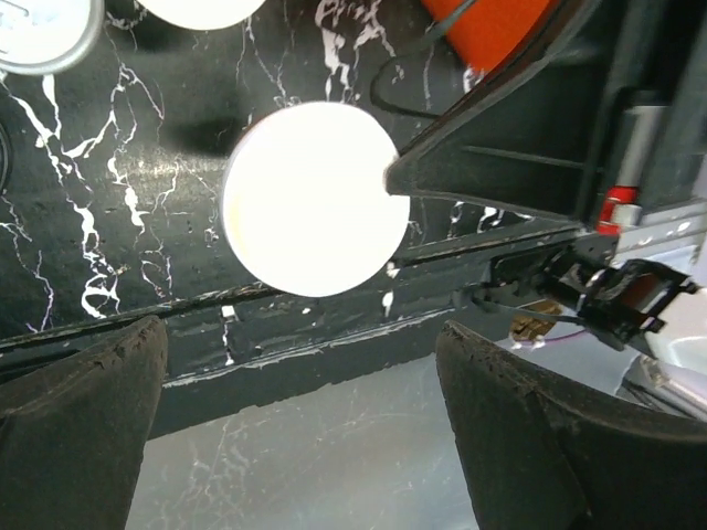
Query: Depth difference? point <570, 48> vs. point <39, 410>. Round it.
Result: 9 cm farther.
Query: For this image, determine the depth of point <678, 293>. Round it.
Result: The depth is 46 cm.
Query: Next: point <410, 85> or point <303, 445>, which is closer to the camera?
Result: Pretty sure it's point <410, 85>.
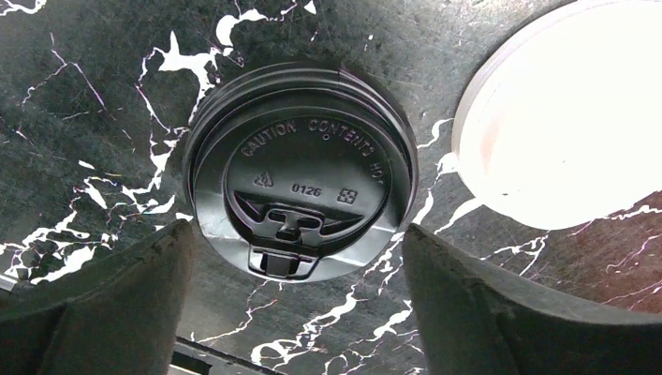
Query: Depth difference? point <324, 253> vs. point <505, 322>. Round it.
Result: 8 cm farther.
Query: For this image, determine the depth of point <337, 220>. Round it.
Result: The depth is 16 cm.
Query: Next: point <39, 340> or point <178, 117>, which is closer to the camera?
Result: Pretty sure it's point <39, 340>.
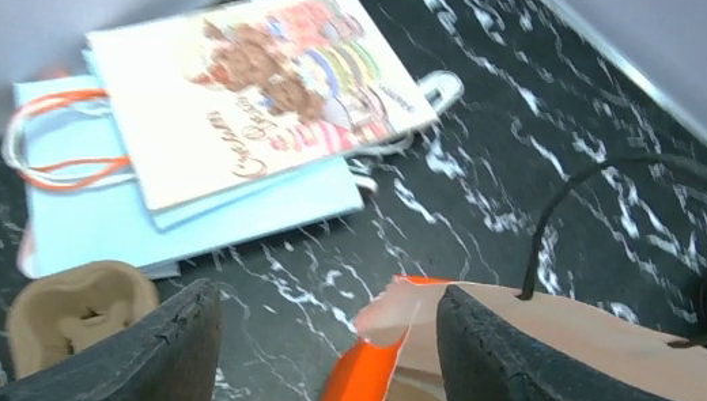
Query: Depth difference? point <250, 97> vs. point <52, 337>. Round it.
Result: 10 cm farther.
Query: For this image, determine the depth of point <241, 30>. Round it.
Result: The depth is 59 cm.
Query: Next: point <97, 238> or point <356, 44>, which is closer to the camera?
Result: Pretty sure it's point <97, 238>.
